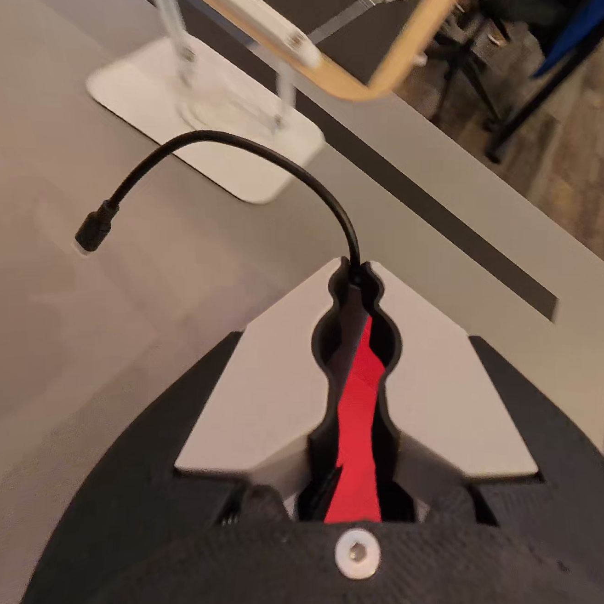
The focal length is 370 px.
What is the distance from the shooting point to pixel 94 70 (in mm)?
447

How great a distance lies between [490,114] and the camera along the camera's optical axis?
72.58 inches

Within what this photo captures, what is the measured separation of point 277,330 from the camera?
98 millimetres

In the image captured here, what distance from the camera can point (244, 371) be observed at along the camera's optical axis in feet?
0.283

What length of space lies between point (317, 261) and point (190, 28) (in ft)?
1.189

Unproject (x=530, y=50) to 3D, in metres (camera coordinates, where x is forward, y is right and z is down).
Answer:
(2.271, 1.552, -1.702)

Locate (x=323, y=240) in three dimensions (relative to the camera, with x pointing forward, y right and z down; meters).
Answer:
(0.435, 0.030, -0.073)

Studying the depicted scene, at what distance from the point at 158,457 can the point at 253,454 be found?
0.055 ft

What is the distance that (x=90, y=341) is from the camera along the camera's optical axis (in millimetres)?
339

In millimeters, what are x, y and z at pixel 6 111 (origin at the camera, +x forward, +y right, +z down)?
(402, -276, -184)

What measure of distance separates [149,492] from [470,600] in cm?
5.0

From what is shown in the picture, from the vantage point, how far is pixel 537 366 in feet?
1.444

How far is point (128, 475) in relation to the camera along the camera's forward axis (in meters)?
0.068

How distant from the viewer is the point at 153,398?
1.090 ft

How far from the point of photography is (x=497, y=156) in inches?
67.03
